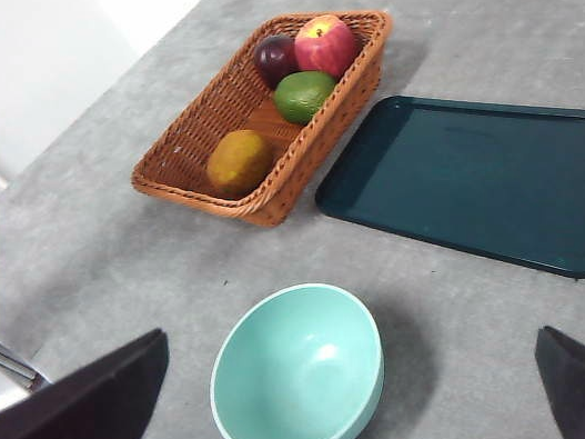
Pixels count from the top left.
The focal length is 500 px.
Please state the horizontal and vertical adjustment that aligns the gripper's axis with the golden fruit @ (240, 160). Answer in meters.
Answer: Left 0.111m, down 0.049m
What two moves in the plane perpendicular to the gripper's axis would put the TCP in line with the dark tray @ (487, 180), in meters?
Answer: Right 0.116m, down 0.049m
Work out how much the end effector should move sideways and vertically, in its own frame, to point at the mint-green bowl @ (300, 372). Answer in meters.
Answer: Left 0.039m, down 0.169m
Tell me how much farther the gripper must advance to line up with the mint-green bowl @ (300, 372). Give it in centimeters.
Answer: Around 20.6cm
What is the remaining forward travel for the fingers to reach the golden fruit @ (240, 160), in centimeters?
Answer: Around 38.0cm
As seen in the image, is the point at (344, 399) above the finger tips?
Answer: No
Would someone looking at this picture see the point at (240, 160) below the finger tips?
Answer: No
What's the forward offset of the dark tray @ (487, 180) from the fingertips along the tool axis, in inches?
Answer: Around 12.2in
